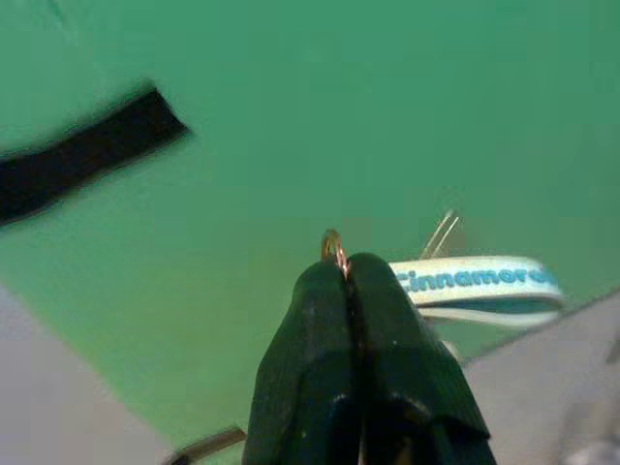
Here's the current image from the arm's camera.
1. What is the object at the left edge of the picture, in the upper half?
It is a black strip that looks like a strap.
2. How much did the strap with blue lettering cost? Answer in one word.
Unknown
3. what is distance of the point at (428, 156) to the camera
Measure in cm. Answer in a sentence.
Along the camera's viewing axis, the point at (428, 156) is 15.8 centimetres out.
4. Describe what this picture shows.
A dark gripper holds a small metal ring above a green surface, with a looped white strap with blue lettering beside it and a black strip at the left.
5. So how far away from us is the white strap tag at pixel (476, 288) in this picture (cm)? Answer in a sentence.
The white strap tag at pixel (476, 288) has a depth from the camera of 11.6 centimetres.
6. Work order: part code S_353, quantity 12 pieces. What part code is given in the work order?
The part code is S_353.
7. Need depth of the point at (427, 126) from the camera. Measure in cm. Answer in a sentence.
Measured from the camera, the point at (427, 126) is 15.0 centimetres away.
